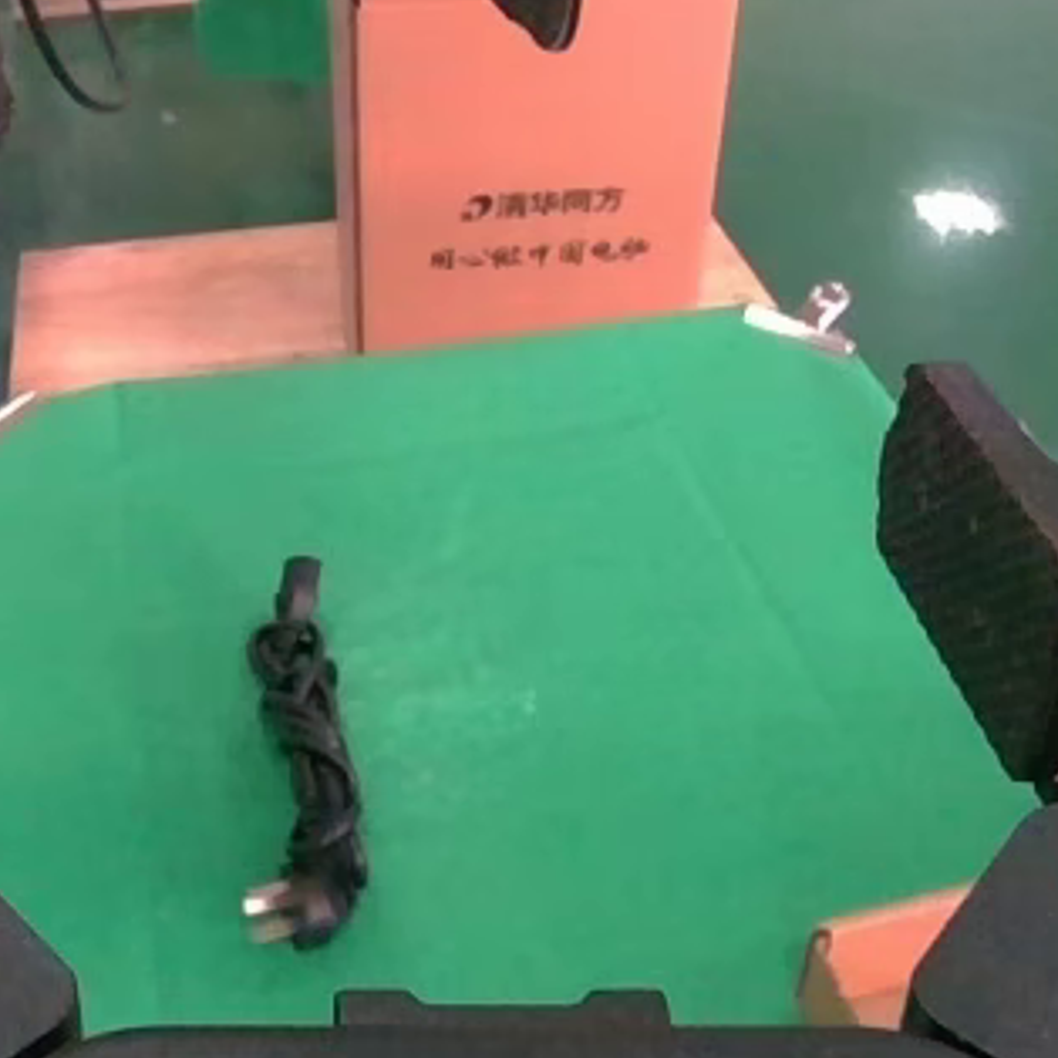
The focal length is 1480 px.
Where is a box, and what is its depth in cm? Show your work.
Location: (523, 153)
Opposite edges: (334, 68), (728, 57)
Span in the image = sqrt((728 - 334)^2 + (68 - 57)^2) = 394 px
Real span: about 39.6 cm
Distance from the camera = focal length * real span / span in the image = 1480 * 39.6 / 394 = 148.8 cm
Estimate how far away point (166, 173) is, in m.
2.523
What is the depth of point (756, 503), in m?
0.847
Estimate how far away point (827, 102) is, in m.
2.428
